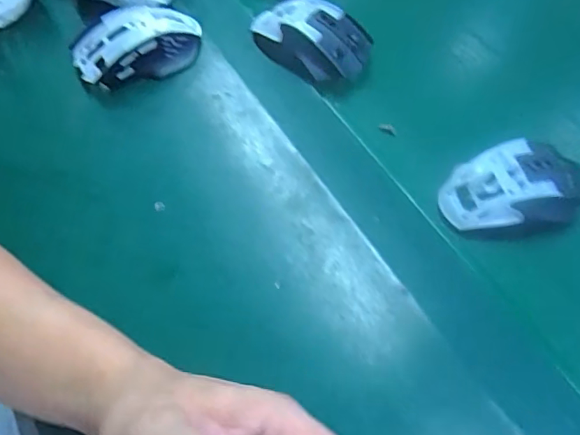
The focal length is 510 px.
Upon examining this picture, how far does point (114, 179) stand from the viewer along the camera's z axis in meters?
0.408

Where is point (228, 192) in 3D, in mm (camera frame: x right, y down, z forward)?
(-49, -20, 401)

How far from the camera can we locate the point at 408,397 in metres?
0.327

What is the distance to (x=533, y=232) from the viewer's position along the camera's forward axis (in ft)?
1.235

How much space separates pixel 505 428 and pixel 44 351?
0.891 feet

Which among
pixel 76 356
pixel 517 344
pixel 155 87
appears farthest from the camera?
pixel 155 87

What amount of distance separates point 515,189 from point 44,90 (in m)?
0.408

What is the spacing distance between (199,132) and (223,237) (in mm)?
103

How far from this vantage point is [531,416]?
316 millimetres

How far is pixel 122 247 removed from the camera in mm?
379

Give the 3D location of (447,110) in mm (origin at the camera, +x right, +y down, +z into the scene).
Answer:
(388, -265, 1234)

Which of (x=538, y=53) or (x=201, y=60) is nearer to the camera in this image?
(x=201, y=60)

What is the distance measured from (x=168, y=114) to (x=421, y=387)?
0.975 feet

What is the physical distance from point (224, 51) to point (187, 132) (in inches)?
4.02

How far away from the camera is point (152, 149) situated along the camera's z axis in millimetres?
422

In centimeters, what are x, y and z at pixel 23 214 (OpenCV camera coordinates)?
(-20.8, -0.2, 39.9)

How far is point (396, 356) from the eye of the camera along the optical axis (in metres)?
0.338

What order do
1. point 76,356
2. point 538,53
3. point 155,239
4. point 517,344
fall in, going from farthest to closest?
point 538,53 → point 155,239 → point 517,344 → point 76,356

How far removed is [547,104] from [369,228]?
885 millimetres

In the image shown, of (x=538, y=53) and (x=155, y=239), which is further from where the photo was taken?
(x=538, y=53)

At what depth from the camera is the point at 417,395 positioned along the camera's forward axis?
0.327 meters

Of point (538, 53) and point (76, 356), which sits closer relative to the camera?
point (76, 356)

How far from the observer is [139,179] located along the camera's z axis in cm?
40.8
